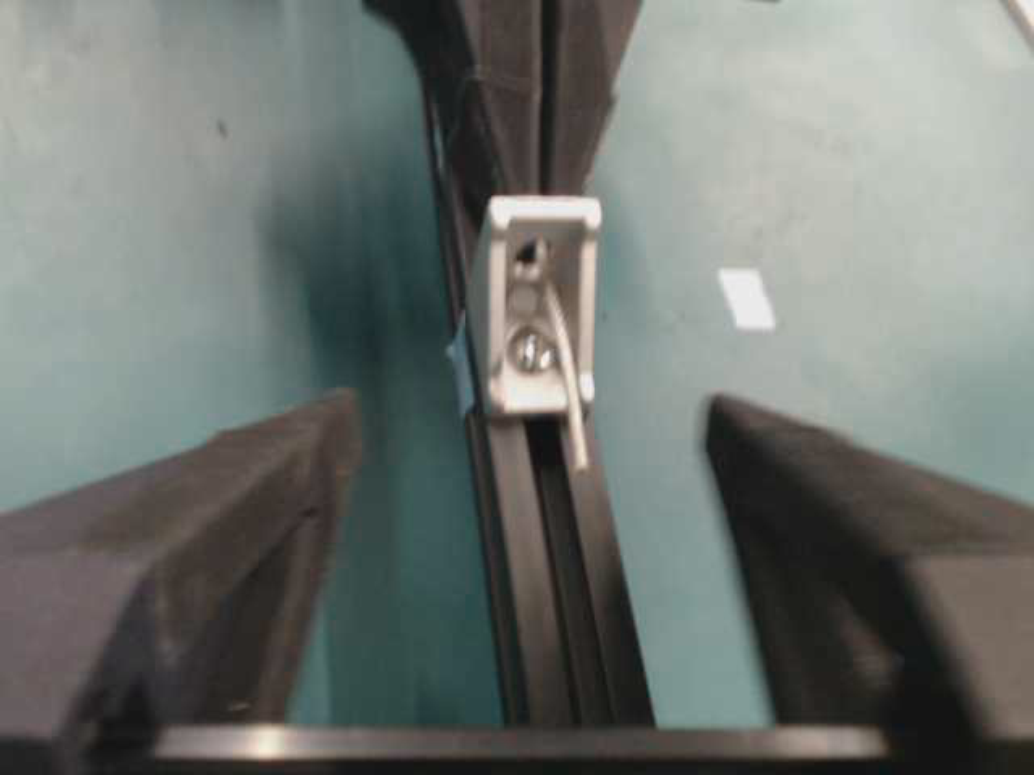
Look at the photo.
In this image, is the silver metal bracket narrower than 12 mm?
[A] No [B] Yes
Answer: A
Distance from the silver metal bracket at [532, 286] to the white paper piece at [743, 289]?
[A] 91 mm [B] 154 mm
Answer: A
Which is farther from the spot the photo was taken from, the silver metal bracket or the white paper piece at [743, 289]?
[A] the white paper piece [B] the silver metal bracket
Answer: A
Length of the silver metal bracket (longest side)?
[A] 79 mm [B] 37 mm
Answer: B
